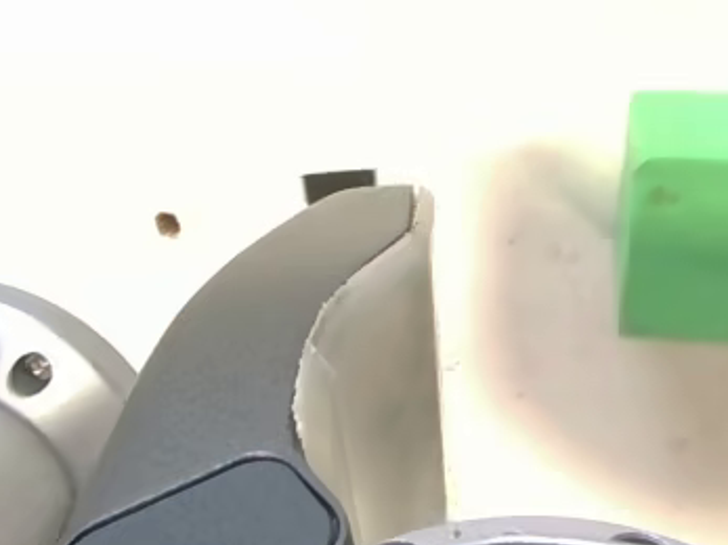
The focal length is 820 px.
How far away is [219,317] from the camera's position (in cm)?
9.0

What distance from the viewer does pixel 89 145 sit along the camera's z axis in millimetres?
201

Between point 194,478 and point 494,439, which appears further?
point 494,439

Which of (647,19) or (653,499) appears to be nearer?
(647,19)

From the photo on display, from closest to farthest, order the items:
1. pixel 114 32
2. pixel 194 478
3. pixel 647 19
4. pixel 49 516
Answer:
1. pixel 194 478
2. pixel 647 19
3. pixel 114 32
4. pixel 49 516

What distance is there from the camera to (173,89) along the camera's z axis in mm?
188

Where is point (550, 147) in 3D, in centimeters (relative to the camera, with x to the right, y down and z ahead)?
(4.0, -2.6, 17.1)

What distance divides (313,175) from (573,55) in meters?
0.064

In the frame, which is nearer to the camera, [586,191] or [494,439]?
[586,191]

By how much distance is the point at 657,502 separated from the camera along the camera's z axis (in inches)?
8.41

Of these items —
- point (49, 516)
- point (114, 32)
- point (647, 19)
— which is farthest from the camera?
point (49, 516)

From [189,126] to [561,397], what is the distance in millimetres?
111

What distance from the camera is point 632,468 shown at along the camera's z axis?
0.210 m

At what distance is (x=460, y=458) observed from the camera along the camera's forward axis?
22.2cm

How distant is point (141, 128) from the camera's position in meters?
0.195

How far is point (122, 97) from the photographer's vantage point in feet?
0.631

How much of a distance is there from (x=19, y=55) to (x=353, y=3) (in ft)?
0.272

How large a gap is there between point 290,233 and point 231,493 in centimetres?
3.9

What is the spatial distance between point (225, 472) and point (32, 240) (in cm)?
16.5

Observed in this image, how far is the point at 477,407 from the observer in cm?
21.2

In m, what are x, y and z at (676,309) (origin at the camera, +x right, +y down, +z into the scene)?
(0.055, 0.007, 0.141)

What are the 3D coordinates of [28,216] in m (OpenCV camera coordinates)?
(-0.085, -0.014, 0.215)

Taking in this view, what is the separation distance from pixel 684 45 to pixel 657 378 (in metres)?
0.081
